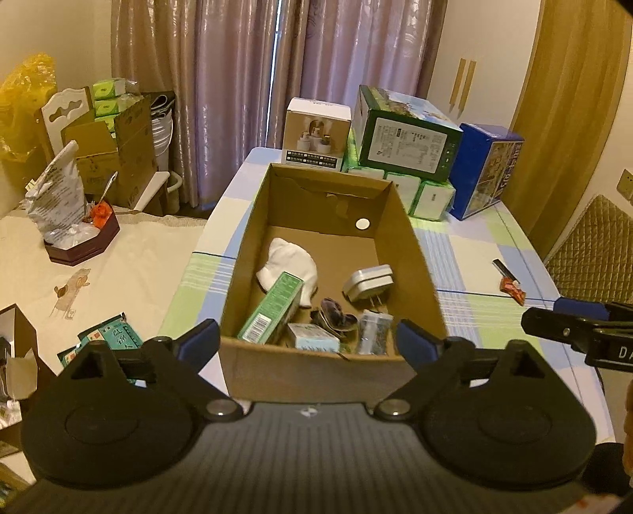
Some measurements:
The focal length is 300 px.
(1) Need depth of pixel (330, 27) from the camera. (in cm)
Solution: around 116.0 centimeters
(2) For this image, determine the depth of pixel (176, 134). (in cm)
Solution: around 149.1 centimeters
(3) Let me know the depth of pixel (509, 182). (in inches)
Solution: around 31.3 inches
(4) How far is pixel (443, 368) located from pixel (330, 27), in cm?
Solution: around 158.1 centimeters
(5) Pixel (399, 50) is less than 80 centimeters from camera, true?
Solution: no
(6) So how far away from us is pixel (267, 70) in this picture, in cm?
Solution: around 131.6 centimeters
